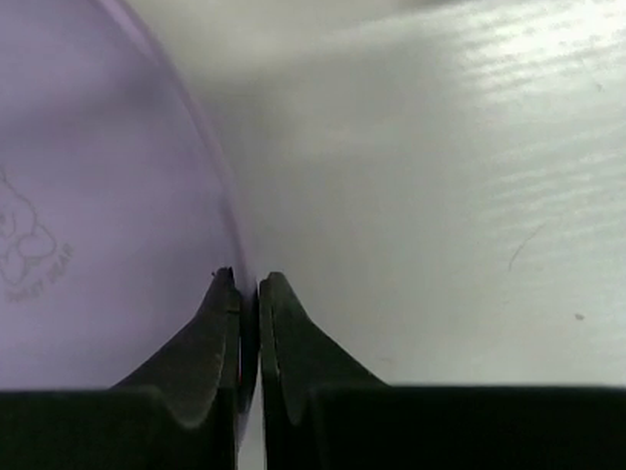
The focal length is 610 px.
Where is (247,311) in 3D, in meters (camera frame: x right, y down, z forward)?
(-0.013, 0.015, 0.119)

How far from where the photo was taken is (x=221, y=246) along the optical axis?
0.154m

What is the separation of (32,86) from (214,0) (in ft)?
0.220

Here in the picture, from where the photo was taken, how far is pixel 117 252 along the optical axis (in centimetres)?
16.3

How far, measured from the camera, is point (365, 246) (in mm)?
201

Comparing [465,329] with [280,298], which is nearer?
[280,298]

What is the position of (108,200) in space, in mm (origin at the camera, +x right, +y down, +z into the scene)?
(-56, -9, 160)

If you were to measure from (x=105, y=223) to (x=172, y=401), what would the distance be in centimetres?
10.0

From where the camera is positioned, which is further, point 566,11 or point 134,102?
point 566,11

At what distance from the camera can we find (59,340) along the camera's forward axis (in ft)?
0.580

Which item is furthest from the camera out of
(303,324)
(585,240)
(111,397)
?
(585,240)

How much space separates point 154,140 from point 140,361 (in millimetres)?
63

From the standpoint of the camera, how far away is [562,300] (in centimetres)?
19.6

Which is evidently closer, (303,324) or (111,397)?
(111,397)

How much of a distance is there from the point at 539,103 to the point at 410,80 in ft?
0.126

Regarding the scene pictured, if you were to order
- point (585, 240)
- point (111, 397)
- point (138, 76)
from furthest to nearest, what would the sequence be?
point (585, 240) > point (138, 76) > point (111, 397)

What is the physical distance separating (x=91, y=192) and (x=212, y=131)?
4.9 centimetres

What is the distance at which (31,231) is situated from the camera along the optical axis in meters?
0.169

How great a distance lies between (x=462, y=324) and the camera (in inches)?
7.97

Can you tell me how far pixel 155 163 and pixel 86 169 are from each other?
0.070 ft

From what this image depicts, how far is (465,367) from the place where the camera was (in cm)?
20.6

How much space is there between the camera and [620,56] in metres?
0.177

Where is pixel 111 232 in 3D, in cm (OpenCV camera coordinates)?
(-5.5, -0.1, 16.2)
